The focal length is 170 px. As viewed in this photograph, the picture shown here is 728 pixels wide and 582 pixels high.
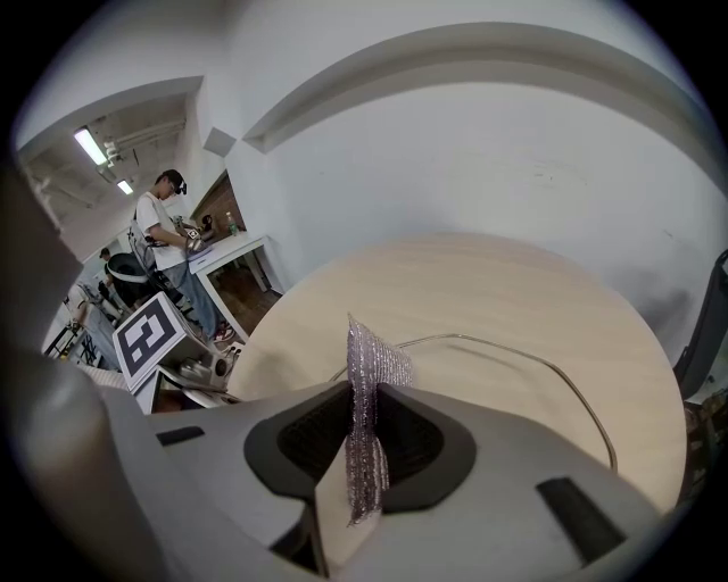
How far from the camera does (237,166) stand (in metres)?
0.948

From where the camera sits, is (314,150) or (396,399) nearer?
(396,399)

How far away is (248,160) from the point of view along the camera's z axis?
91.2cm

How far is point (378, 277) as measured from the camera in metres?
0.430

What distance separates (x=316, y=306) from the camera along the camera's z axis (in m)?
0.368

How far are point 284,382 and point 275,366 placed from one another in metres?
0.038

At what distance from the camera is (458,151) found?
1.578 ft

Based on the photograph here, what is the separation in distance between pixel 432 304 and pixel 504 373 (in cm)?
17.6

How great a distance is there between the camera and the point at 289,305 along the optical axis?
15.14 inches

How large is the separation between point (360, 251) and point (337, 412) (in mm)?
538

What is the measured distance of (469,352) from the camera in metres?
0.226

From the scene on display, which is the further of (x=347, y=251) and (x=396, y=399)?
(x=347, y=251)

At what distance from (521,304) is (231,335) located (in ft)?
6.325

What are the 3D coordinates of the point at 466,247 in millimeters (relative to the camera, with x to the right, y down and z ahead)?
(344, -151, 513)

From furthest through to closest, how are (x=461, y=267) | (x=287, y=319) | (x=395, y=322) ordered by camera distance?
(x=461, y=267) > (x=287, y=319) > (x=395, y=322)

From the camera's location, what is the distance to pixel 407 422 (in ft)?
0.230

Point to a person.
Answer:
[165, 222]

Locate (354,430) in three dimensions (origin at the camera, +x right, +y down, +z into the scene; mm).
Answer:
(-6, 90, 95)
